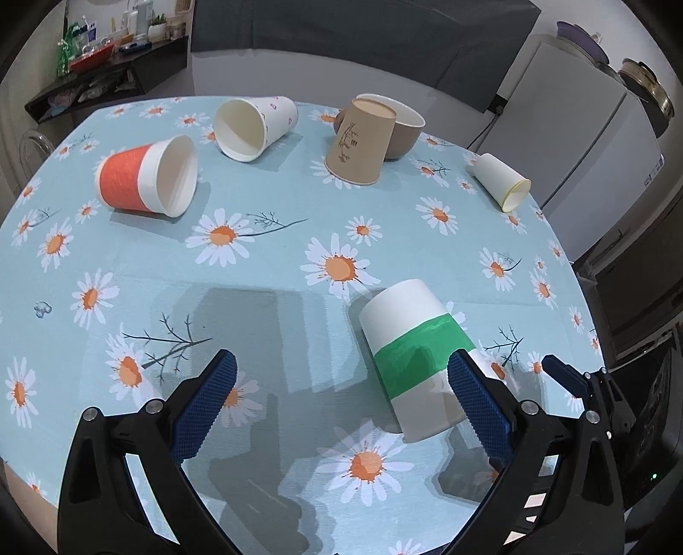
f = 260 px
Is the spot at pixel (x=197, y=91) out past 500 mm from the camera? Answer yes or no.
Yes

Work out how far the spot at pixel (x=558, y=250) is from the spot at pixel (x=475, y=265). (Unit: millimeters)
302 mm

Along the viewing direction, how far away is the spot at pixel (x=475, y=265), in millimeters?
272 mm

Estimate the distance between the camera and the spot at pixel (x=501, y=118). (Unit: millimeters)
798 mm

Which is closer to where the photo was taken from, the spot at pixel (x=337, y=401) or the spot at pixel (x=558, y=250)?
The spot at pixel (x=337, y=401)

